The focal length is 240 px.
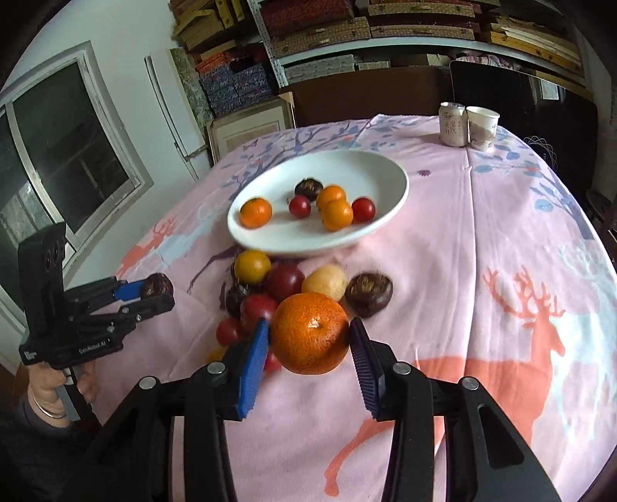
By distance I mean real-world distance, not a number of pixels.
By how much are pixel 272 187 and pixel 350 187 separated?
134 mm

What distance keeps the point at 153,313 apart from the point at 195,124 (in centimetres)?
163.9

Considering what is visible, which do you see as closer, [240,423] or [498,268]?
[240,423]

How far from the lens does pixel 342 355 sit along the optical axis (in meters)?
0.117

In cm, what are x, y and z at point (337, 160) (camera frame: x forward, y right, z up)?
(38.7, 4.7, 17.9)

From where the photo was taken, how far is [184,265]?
33.6 centimetres

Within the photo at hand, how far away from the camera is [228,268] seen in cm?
30.0

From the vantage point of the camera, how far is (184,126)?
1.225m

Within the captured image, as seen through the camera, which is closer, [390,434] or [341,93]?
[390,434]

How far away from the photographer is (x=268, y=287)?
22.5 centimetres

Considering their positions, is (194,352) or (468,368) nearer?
(468,368)

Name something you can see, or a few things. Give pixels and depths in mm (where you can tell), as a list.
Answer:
- plate [355,169]: 366 mm
- can [453,123]: 350 mm
- window [58,154]
- paper cup [482,125]: 310 mm

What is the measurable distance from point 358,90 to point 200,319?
1.253 meters

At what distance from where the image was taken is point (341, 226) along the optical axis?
0.269 meters

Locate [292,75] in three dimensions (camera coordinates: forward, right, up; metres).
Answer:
(1.043, -0.106, 1.074)

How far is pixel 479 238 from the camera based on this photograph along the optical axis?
8.57 inches

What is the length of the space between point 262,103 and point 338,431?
1.504 metres

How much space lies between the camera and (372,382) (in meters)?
0.074
